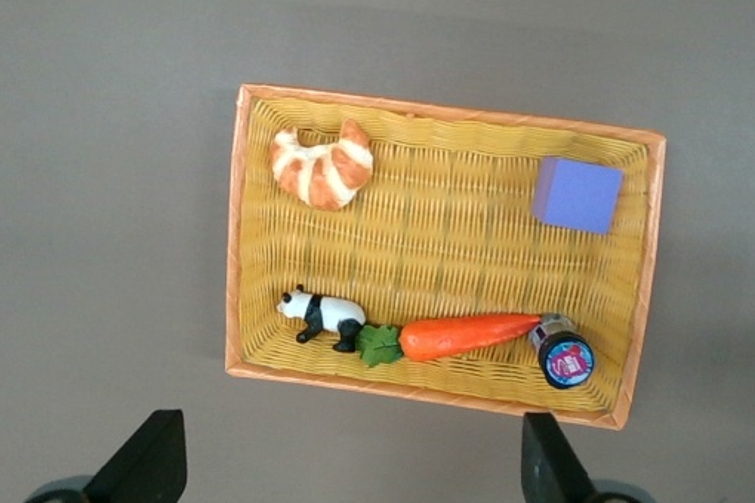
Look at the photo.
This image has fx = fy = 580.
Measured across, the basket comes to 11 inches.
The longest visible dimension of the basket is 16 inches.
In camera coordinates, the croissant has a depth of 22 inches.
